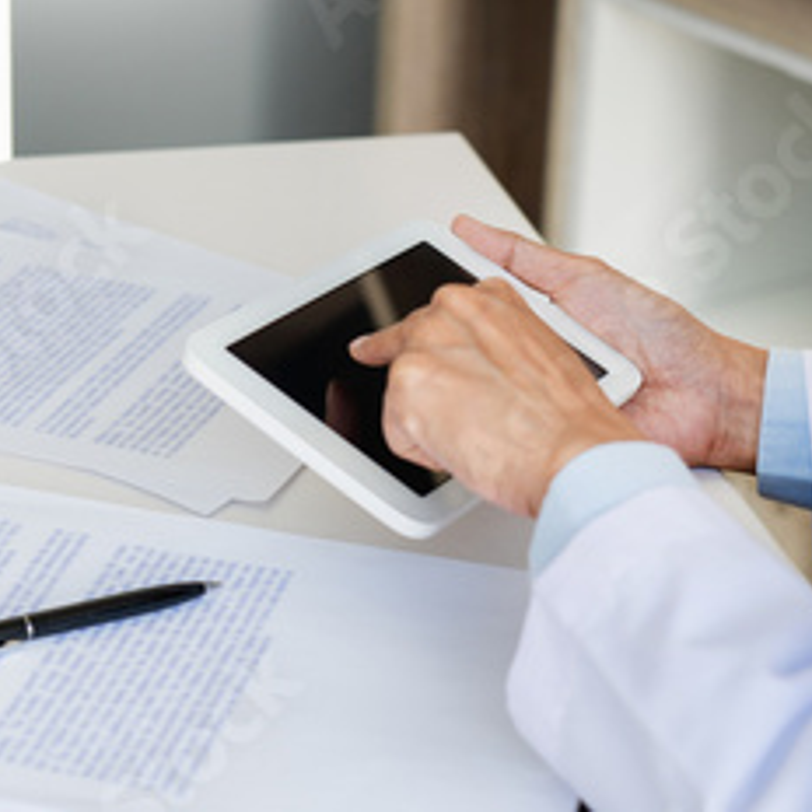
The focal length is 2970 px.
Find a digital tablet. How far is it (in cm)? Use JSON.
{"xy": [348, 393], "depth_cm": 110.5}
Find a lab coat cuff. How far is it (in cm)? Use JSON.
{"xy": [600, 491], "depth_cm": 98.7}
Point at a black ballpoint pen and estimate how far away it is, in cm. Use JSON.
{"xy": [40, 624], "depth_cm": 102.7}
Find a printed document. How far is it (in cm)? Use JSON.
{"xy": [141, 684], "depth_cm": 100.5}
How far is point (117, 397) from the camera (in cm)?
121.1
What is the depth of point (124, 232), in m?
1.382
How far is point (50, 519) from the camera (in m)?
1.108
